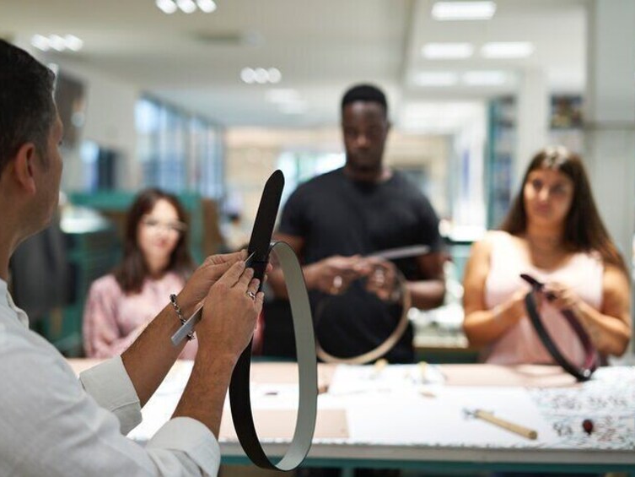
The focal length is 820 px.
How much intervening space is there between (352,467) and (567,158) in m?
1.40

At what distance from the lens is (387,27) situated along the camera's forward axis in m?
8.06

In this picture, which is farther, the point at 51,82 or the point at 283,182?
the point at 283,182

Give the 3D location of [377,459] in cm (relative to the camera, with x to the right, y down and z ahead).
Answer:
(14, 52, 192)

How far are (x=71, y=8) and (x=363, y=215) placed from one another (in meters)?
5.28

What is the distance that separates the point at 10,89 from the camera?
103 centimetres

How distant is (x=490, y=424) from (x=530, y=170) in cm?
111

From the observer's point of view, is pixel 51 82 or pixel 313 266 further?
pixel 313 266

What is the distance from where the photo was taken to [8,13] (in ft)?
24.3

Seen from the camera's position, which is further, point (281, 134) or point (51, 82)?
point (281, 134)

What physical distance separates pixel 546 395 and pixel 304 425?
103 cm

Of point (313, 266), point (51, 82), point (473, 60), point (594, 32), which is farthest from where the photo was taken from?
point (473, 60)

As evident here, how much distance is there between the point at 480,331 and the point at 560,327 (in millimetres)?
259

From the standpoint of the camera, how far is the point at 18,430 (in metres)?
0.95

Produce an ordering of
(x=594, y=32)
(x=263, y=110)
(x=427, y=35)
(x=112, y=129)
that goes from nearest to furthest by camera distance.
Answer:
(x=594, y=32)
(x=427, y=35)
(x=112, y=129)
(x=263, y=110)

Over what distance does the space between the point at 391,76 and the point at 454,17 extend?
18.7ft

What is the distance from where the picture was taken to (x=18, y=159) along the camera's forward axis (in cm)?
103

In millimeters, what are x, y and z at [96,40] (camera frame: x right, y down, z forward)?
(-2411, -2163, 8931)

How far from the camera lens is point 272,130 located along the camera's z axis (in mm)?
21825

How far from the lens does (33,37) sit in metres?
8.73

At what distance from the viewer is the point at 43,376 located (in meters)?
0.97

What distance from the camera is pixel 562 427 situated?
2037 mm

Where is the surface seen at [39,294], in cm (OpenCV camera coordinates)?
(-194, 39, 571)
